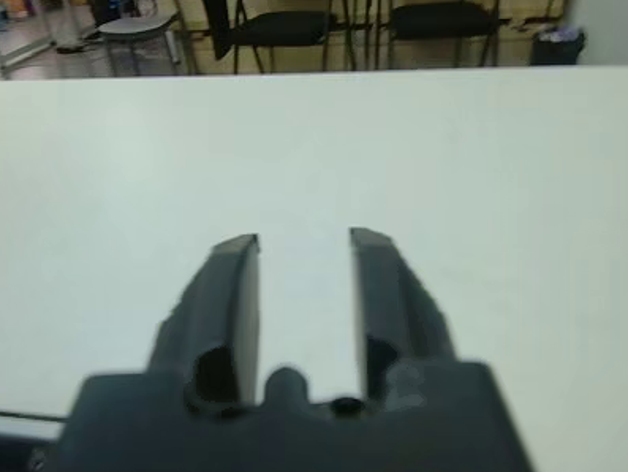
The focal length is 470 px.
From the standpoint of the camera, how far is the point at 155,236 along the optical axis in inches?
13.80

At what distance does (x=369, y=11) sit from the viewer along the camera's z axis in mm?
2472

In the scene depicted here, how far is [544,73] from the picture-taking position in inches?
22.98

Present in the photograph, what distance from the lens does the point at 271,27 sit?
7.597 ft

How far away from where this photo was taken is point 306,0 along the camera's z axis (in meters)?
2.56

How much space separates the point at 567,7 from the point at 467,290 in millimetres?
2667

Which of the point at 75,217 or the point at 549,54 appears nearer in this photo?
the point at 75,217

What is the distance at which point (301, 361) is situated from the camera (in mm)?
237

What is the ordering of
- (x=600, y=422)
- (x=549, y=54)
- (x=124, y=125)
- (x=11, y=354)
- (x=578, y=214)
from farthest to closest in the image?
(x=549, y=54), (x=124, y=125), (x=578, y=214), (x=11, y=354), (x=600, y=422)

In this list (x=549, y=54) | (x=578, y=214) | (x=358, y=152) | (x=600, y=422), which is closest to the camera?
(x=600, y=422)

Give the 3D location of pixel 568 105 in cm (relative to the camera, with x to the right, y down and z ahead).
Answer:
(26.4, -13.5, 50.1)

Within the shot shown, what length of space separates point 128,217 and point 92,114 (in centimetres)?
29.5

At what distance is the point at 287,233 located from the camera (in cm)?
34.2

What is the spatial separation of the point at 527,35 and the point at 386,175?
250.9cm

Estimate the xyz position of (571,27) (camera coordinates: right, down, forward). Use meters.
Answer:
(1.248, -1.005, 2.357)

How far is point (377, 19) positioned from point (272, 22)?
54.0 centimetres

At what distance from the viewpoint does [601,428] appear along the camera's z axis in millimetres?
197

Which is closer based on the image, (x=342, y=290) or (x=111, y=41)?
(x=342, y=290)

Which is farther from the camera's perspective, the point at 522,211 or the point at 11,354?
the point at 522,211

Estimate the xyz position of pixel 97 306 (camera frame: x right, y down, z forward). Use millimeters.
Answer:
(-135, 44, 287)

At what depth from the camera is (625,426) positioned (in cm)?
19.7

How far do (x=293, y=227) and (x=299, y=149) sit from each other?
0.453ft

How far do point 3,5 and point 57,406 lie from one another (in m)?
5.21
